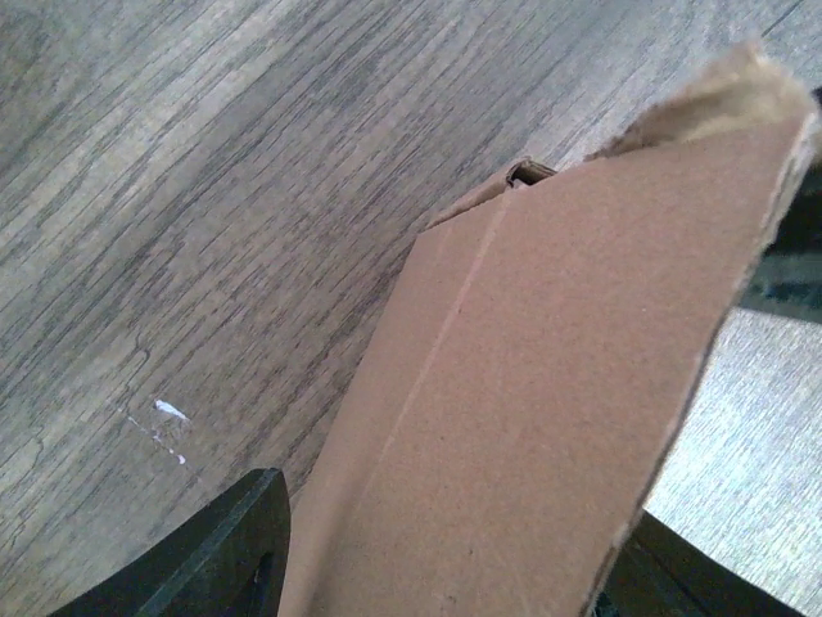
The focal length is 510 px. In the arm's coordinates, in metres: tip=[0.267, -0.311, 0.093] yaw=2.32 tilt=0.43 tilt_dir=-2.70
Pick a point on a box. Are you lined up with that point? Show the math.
Box: pixel (511, 411)
Where the gripper would land: (419, 496)
Gap right in the image ≈ 0.008 m
Gap up in the image ≈ 0.023 m
Image right, in the arm's axes = (cos(yaw), sin(yaw)) = (cos(2.32), sin(2.32)) = (-0.681, 0.732)
Image up, in the arm's axes = (-sin(yaw), cos(yaw)) = (-0.732, -0.681)
Move = gap right × image right + gap up × image up = 0.008 × (-0.681, 0.732) + 0.023 × (-0.732, -0.681) = (-0.022, -0.010) m
Goal = tip + move = (0.267, -0.311) + (-0.022, -0.010) = (0.245, -0.321) m
Distance to move = √((-0.022)² + (-0.010)²) = 0.024 m
Lined up (within 0.02 m)? 0.024 ≥ 0.02, so no
